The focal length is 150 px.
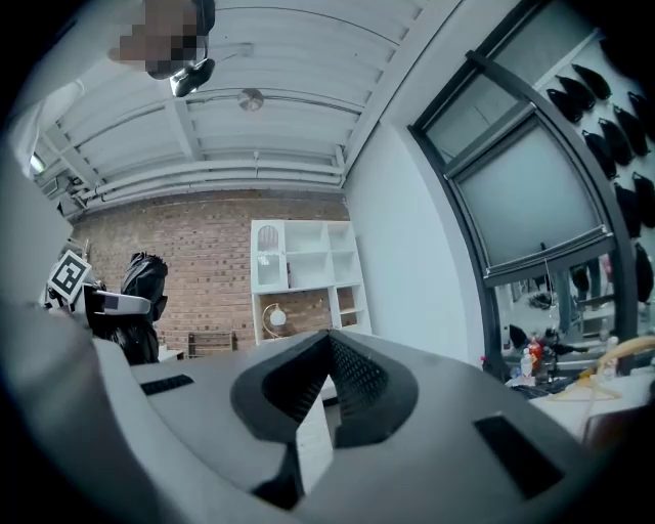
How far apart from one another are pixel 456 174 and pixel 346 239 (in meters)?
1.205

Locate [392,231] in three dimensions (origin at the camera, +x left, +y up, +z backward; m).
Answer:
(-0.536, 0.216, -1.269)

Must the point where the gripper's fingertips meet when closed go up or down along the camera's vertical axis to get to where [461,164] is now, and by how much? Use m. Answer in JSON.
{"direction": "up", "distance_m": 0.704}

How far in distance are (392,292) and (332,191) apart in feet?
5.038

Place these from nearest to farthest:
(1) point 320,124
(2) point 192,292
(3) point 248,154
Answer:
(2) point 192,292
(1) point 320,124
(3) point 248,154

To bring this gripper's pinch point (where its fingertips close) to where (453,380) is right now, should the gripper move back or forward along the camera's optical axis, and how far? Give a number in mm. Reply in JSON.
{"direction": "back", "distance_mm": 63}

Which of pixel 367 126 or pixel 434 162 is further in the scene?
pixel 367 126

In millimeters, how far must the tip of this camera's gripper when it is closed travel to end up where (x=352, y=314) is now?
1617

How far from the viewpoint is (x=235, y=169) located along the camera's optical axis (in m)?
1.438

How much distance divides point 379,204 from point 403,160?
46.7 centimetres

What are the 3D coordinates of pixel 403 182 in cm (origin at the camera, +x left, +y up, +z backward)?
(-57.9, 58.6, -108.3)

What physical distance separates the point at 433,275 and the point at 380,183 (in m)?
0.969

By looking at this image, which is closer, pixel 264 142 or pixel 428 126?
pixel 428 126

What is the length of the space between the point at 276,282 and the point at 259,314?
1.199 feet

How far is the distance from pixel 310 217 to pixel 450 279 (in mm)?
1564

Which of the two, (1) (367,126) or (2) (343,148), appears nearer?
(1) (367,126)

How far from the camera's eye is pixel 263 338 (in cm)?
133.3

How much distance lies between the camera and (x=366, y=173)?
1555 mm

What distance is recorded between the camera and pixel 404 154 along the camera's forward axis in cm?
101.3

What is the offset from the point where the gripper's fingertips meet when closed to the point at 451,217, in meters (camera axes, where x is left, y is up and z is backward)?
(-0.846, 0.326, -0.783)

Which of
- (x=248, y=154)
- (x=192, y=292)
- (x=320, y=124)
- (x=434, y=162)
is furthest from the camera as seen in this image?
(x=248, y=154)

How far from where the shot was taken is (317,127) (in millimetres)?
1419

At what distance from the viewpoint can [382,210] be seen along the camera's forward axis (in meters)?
1.376

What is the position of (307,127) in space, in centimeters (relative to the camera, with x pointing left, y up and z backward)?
(25.2, 143.2, -140.3)

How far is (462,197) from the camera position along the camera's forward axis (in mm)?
899

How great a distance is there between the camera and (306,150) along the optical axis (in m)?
1.715

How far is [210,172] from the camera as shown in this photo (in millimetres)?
1328
